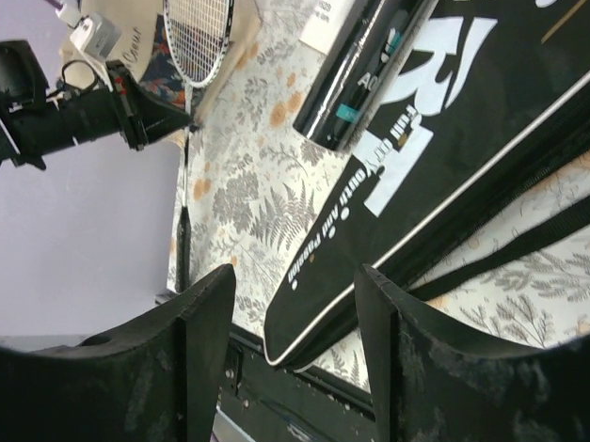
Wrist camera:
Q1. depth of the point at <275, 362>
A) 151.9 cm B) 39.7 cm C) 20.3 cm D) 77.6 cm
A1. B

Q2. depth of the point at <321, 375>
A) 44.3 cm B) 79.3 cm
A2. A

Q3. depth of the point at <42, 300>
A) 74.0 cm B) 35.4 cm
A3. A

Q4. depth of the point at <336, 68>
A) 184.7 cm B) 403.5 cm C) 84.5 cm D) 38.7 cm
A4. D

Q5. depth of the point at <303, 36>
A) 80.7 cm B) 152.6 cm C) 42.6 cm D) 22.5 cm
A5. C

